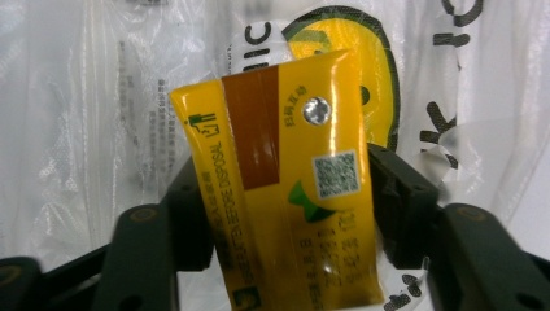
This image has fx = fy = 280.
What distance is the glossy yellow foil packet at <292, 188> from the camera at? Approx. 6.7 cm.
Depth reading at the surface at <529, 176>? Approx. 17.6 cm.
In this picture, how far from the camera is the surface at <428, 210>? Approx. 7.2 cm.
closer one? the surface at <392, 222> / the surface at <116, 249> The surface at <116, 249>.
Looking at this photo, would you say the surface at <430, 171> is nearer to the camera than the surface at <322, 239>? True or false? False.
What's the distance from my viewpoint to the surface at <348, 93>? Approx. 6.5 cm.
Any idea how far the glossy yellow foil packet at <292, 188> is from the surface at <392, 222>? Approx. 3.3 cm.
